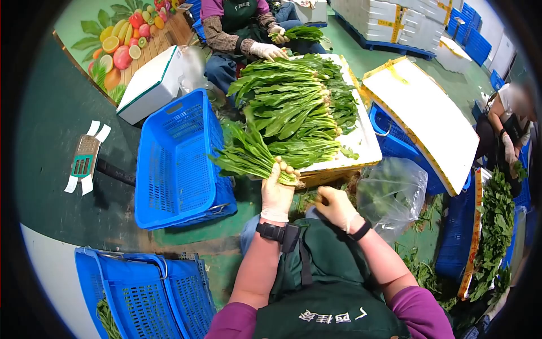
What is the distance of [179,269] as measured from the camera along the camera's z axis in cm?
56.8

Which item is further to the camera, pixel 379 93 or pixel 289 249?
pixel 379 93

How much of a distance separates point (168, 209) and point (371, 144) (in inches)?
36.73

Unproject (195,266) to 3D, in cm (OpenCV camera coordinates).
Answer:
(-42.6, 50.6, 70.3)

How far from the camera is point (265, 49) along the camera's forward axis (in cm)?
61.5

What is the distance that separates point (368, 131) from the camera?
53.5cm

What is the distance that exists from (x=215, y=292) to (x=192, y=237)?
344mm

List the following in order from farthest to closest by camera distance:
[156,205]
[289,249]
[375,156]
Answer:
[156,205] → [375,156] → [289,249]

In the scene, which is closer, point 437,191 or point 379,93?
point 379,93

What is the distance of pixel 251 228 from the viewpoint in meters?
0.45

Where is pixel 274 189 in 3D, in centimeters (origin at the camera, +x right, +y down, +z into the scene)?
(-1.1, 5.3, 40.0)

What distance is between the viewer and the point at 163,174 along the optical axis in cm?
76.8

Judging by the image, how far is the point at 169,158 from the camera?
86.2 centimetres

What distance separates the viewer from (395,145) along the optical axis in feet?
1.88

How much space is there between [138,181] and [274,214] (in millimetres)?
637

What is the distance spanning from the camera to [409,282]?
22.9 cm

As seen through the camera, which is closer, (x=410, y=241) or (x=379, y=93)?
(x=379, y=93)

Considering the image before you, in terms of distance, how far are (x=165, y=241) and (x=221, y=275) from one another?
1.446ft

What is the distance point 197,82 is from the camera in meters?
0.90

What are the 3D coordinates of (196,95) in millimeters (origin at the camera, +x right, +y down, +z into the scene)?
(-415, -361, 753)

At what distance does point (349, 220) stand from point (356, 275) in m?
0.19

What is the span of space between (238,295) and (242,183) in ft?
2.00

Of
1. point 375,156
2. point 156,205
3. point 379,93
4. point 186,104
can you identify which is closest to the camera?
point 375,156
